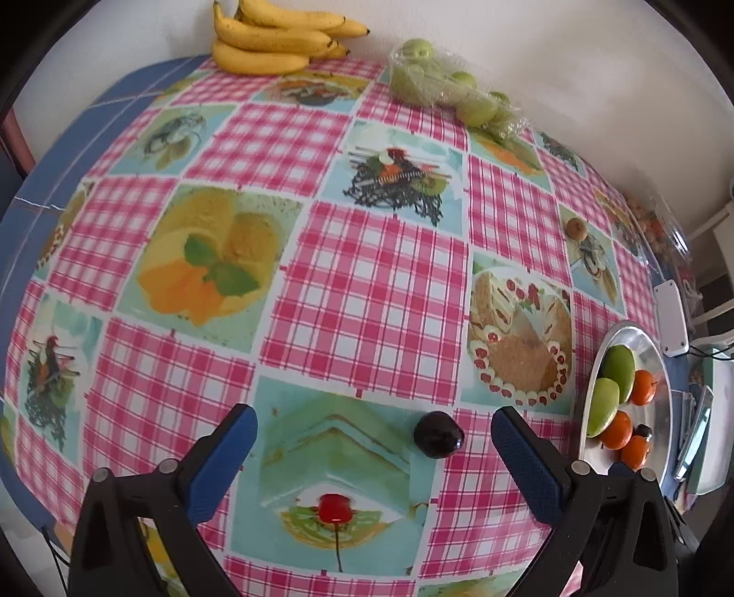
**Any idea how far the surface at 175,339 is from the surface at 403,279? Measure in millimetres. Answer in JSON.**
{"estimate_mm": 154}

**how far between the surface at 459,268 and the surface at 291,352
Measure in millimetres. Answer in JSON.**
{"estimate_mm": 131}

**closer one? the surface at 175,141 / the surface at 175,339
Answer in JSON.**
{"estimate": "surface at 175,339"}

